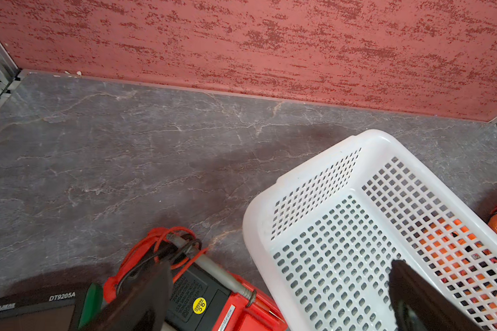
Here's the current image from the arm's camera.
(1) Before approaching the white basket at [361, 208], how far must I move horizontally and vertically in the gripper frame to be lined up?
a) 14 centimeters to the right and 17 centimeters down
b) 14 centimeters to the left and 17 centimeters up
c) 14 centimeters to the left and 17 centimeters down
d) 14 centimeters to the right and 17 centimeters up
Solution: a
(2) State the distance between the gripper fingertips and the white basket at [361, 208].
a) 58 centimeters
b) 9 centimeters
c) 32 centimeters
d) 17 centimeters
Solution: c
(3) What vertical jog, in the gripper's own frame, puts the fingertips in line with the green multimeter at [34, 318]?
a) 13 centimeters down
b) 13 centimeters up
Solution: a
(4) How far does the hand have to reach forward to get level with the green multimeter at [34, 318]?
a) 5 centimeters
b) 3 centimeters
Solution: a
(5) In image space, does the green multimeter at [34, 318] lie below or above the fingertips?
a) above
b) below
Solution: b
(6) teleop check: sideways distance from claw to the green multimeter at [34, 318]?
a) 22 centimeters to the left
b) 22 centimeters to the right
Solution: a
